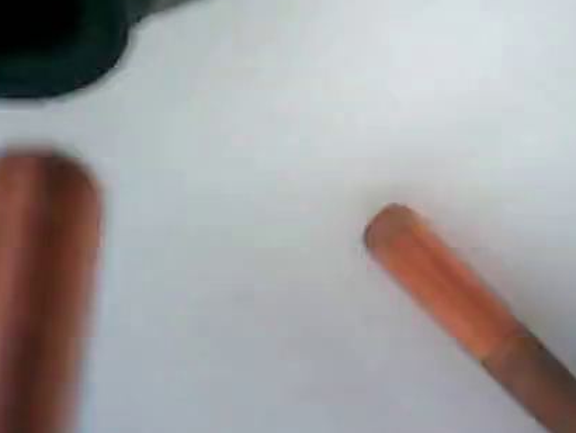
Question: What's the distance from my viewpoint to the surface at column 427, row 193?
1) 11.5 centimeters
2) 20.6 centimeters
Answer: 1

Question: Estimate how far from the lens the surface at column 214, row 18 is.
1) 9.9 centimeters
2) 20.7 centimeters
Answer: 1

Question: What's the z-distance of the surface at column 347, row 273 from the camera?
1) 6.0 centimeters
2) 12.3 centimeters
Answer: 2

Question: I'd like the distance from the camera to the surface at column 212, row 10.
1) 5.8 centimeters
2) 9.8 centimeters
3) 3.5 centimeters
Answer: 2

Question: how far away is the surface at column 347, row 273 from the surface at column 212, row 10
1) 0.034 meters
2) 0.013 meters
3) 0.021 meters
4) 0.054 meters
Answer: 4

